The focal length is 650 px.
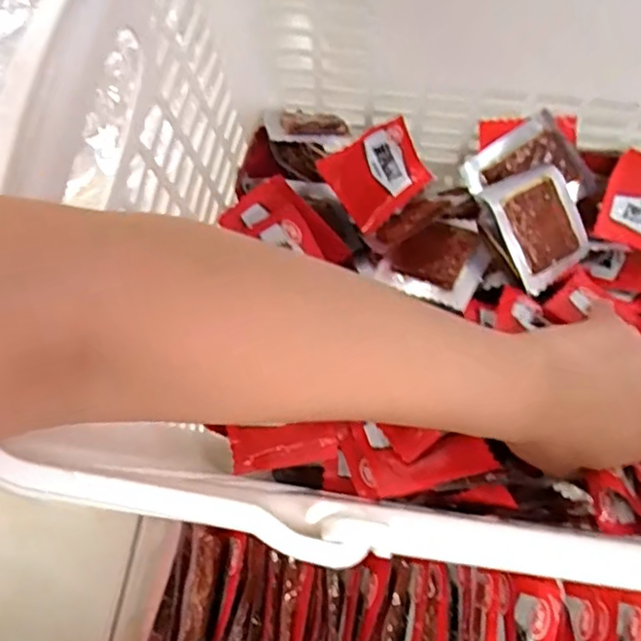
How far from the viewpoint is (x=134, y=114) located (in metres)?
0.312

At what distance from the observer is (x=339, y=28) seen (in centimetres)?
38.3

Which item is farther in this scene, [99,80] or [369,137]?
[369,137]

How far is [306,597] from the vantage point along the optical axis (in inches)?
12.22

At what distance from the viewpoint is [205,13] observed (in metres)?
0.355

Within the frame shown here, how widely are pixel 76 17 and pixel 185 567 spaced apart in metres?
0.245

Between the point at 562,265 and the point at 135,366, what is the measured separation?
11.77 inches

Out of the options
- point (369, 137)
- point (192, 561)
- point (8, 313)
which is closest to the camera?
point (8, 313)

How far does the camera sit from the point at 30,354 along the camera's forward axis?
15.6cm

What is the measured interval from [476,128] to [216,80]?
0.172 metres

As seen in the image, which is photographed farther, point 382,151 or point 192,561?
point 382,151

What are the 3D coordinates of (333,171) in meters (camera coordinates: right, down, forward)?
(0.008, -0.091, 0.399)

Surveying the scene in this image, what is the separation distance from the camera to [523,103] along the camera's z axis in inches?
16.15

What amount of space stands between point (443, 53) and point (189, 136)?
0.160 m

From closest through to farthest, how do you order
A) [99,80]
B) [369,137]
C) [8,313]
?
[8,313] < [99,80] < [369,137]

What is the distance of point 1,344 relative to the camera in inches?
5.90

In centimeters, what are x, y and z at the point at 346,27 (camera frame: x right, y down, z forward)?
(1.5, -17.1, 38.2)

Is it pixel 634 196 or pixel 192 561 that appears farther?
pixel 634 196

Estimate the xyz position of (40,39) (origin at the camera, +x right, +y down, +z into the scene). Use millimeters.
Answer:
(-110, -110, 256)

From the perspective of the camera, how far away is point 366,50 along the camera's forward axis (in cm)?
39.6

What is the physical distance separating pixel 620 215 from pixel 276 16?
24.7 centimetres

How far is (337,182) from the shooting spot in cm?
40.6
